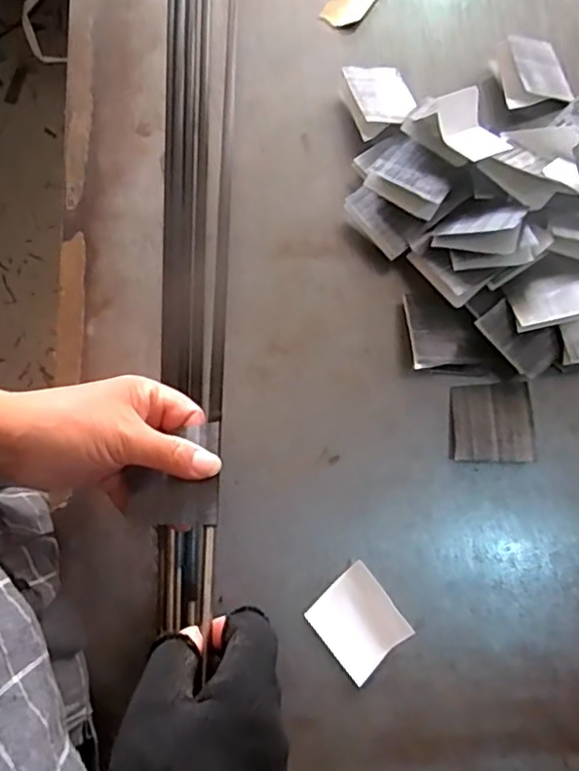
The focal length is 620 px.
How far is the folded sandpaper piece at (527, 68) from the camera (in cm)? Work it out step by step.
Opposite edges: (511, 35), (539, 103)
Actual size ~ 5.7 cm
Size in pixels = sqrt((539 - 511)**2 + (103 - 35)**2) = 74 px
Distance = focal length * actual size / size in pixels = 620 * 5.7 / 74 = 47.8 cm
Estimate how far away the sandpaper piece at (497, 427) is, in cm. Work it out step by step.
Opposite edges: (449, 421), (533, 422)
Actual size ~ 5.9 cm
Size in pixels = sqrt((533 - 449)**2 + (422 - 421)**2) = 84 px
Distance = focal length * actual size / size in pixels = 620 * 5.9 / 84 = 43.5 cm
